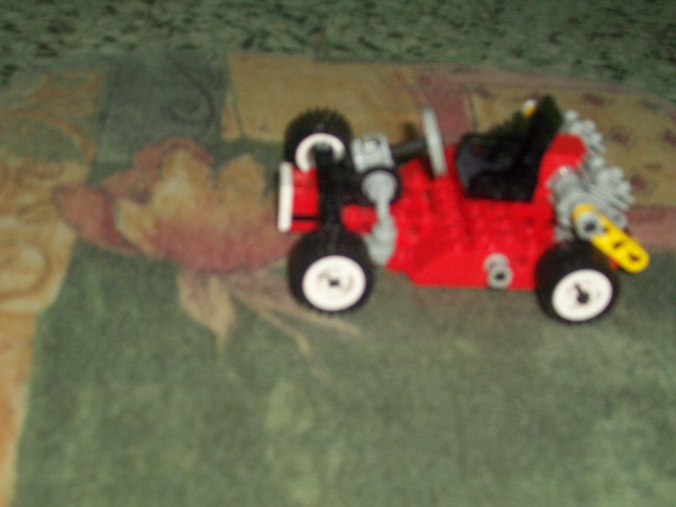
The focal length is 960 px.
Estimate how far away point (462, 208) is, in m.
0.274
